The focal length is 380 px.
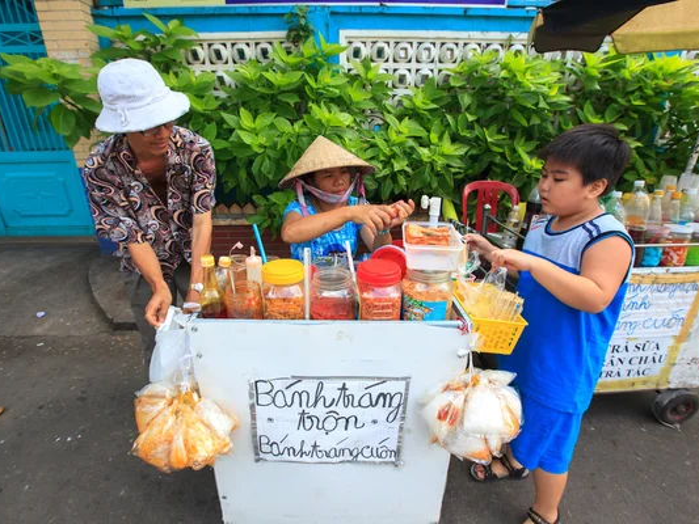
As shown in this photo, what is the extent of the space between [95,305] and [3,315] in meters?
0.79

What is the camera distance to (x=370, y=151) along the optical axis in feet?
10.5

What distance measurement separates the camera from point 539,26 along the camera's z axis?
8.00 feet

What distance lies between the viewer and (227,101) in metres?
3.51

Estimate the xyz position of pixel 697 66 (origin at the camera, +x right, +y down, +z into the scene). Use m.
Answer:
(3.25, -1.84, 3.67)

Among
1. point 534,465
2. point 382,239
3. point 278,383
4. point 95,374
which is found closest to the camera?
point 278,383

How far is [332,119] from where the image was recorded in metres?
3.00

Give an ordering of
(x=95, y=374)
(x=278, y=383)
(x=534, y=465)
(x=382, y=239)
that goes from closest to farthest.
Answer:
(x=278, y=383) < (x=534, y=465) < (x=382, y=239) < (x=95, y=374)

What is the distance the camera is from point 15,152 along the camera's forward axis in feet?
14.6

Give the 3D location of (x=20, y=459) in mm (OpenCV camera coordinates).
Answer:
(-1861, 1114, 2068)

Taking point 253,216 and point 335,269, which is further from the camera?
point 253,216

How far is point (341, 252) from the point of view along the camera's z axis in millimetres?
1898

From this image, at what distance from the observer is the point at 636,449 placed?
2.22 metres

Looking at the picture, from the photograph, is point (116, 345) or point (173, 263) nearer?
point (173, 263)

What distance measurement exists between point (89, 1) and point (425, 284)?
457 centimetres

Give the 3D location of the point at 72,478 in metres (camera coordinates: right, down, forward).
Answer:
(-1.47, 1.15, 1.96)

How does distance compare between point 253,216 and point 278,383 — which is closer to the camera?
point 278,383

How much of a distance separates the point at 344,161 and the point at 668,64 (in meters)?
3.79

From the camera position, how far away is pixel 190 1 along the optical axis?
360 cm

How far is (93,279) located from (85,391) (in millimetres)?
1714

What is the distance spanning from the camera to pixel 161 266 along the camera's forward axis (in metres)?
2.02

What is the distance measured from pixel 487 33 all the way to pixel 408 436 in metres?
3.97

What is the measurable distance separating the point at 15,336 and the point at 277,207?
2512 mm
